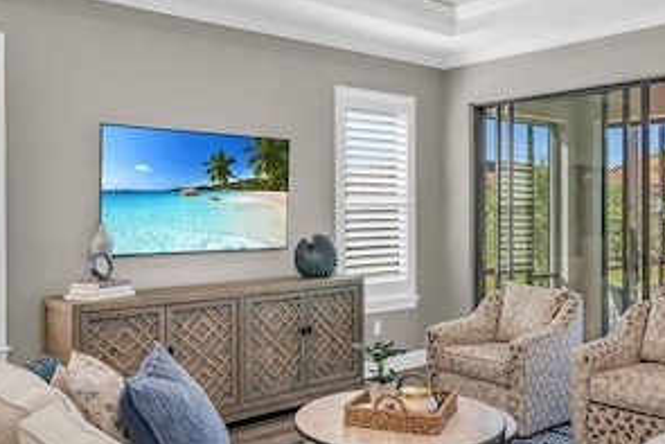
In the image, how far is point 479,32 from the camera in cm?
563

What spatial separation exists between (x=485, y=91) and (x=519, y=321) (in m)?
2.19

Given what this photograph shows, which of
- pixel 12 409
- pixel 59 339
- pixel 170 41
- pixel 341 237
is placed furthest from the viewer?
pixel 341 237

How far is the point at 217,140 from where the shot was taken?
16.1 ft

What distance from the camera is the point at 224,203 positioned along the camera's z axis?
4.95 metres

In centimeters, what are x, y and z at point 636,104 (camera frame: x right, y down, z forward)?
(217, -83, 520)

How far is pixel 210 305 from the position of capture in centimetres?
445

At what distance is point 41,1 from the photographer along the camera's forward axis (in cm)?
419

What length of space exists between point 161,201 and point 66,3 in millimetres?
1272

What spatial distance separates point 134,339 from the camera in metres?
4.12

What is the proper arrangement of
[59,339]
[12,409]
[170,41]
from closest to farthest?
[12,409]
[59,339]
[170,41]

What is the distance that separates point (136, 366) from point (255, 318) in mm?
845

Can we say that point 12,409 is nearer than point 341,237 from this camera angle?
Yes

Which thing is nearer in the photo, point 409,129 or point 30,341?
point 30,341

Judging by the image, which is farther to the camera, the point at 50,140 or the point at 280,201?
the point at 280,201

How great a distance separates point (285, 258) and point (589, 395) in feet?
7.70

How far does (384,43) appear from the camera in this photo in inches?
229

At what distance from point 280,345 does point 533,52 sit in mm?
3025

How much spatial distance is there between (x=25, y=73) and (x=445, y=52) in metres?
3.39

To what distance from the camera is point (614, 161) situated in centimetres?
532

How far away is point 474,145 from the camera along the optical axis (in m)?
6.27

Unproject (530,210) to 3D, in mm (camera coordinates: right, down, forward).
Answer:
(1643, -93, 6060)

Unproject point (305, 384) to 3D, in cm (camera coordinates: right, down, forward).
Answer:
(-18, 108, 492)
